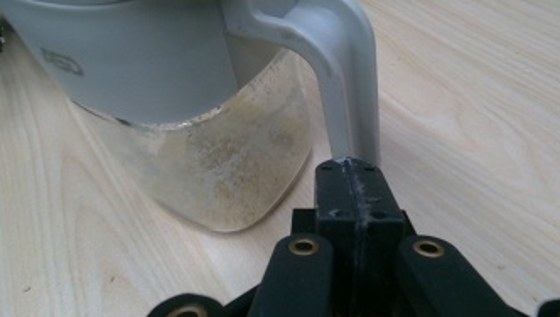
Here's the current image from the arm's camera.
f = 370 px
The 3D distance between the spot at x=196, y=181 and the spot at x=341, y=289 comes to 7.2 centimetres.
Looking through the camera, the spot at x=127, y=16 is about 8.1 centimetres away.
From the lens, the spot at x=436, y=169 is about 16.1 centimetres away.
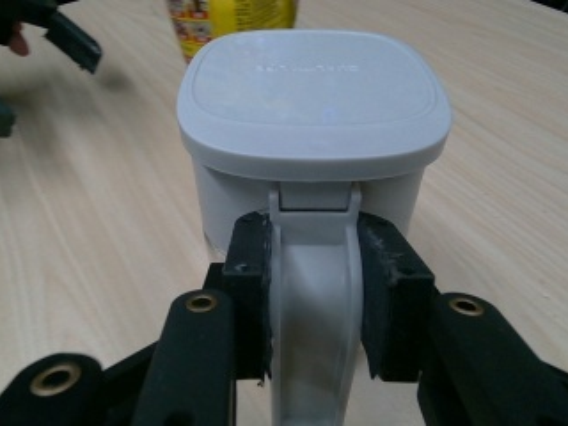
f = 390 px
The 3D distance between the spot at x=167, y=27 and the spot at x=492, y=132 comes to 31.9 centimetres.
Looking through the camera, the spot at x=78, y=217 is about 22.8 centimetres away.
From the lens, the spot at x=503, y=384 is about 5.1 centimetres away.
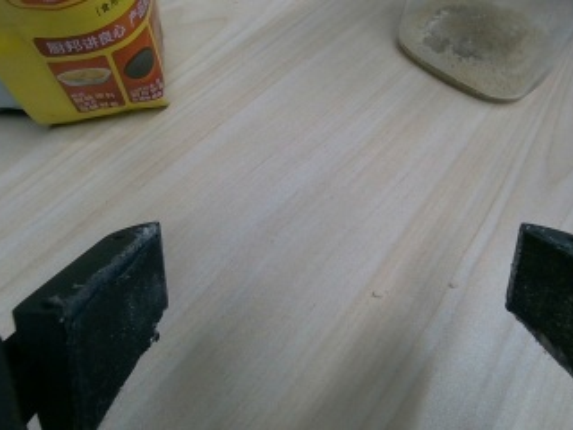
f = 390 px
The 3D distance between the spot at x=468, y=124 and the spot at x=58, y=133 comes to 16.7 centimetres.
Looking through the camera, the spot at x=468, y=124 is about 16.7 centimetres away.
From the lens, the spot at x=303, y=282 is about 12.6 centimetres away.
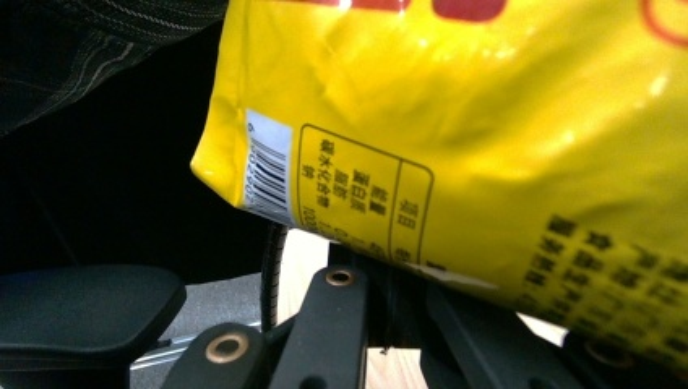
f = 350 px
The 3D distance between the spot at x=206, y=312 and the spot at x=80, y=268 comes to 107.0 centimetres.
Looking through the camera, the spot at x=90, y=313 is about 25.1 centimetres away.
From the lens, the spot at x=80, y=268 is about 30.4 centimetres away.
